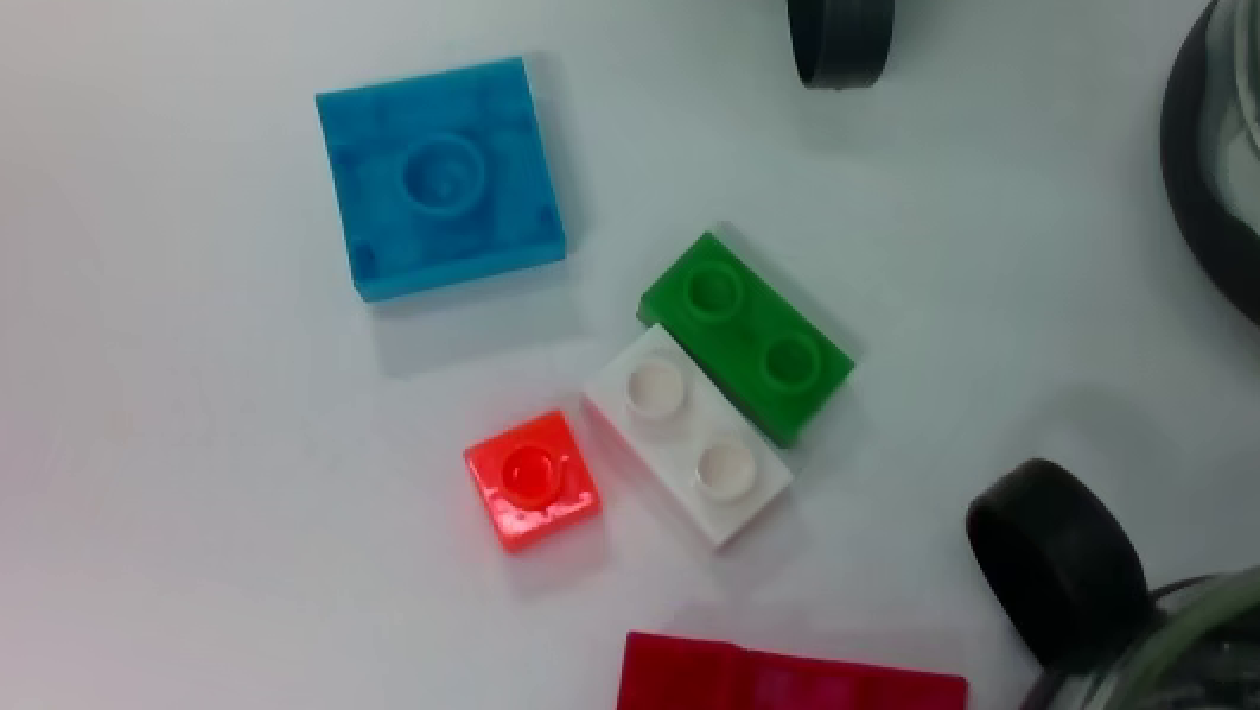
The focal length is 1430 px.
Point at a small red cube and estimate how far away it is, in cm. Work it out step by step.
Pixel: (530, 476)
Edges: (510, 429), (555, 531)
Apparent size = √((555 - 510)² + (531 - 429)²) = 111 px
Actual size ≈ 1.6 cm
Depth = focal length × actual size / apparent size = 1430 × 1.6 / 111 = 20.6 cm
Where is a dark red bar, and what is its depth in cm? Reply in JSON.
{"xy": [694, 696], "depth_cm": 19.9}
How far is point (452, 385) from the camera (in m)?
0.22
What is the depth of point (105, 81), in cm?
22.6
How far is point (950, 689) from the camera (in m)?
0.20
